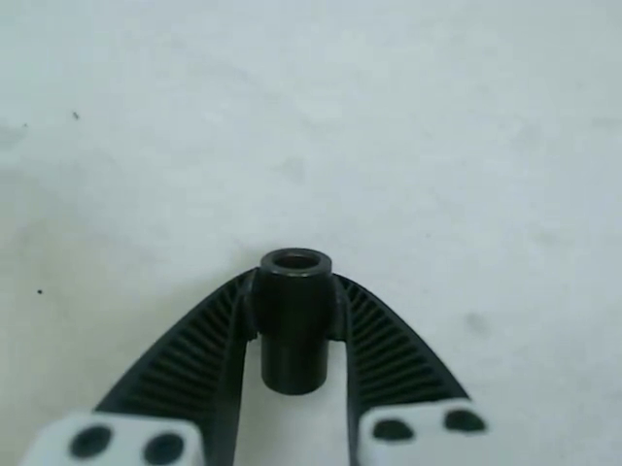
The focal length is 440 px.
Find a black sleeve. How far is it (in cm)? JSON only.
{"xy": [293, 340], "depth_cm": 11.7}
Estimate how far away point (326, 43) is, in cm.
13.1
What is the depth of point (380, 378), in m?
0.089
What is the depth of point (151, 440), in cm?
7.3
